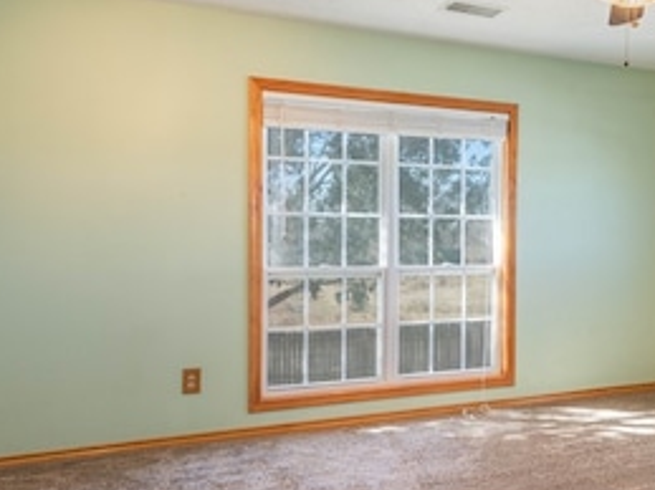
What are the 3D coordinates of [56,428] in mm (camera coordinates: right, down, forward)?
(-1286, 917, 3744)

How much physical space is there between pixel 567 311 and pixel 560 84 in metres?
1.57

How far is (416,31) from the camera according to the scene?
13.3 feet

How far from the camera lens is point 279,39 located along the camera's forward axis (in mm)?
3985

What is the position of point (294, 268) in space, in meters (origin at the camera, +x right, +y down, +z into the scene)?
(-0.15, 0.14, 4.12)

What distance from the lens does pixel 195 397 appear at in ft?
12.8

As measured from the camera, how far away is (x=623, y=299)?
4573 millimetres

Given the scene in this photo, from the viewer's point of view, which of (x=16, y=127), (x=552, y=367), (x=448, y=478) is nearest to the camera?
(x=448, y=478)

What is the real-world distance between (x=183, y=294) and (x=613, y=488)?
2416 millimetres

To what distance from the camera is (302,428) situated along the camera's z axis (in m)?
4.03

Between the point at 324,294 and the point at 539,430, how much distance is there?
4.94ft

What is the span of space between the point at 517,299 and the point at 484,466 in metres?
1.44

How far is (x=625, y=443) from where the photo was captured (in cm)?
346

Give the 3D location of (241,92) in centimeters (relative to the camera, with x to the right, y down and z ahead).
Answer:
(-43, -84, 395)

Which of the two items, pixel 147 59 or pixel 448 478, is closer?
pixel 448 478

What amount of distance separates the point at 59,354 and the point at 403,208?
2013 millimetres

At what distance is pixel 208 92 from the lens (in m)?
3.91

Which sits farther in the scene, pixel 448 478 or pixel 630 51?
pixel 630 51

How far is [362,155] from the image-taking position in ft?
13.8

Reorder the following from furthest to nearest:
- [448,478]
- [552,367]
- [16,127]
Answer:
[552,367] > [16,127] > [448,478]

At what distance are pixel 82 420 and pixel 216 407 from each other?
0.64 metres

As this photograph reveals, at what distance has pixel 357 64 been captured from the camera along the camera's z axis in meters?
4.10

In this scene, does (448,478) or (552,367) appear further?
(552,367)
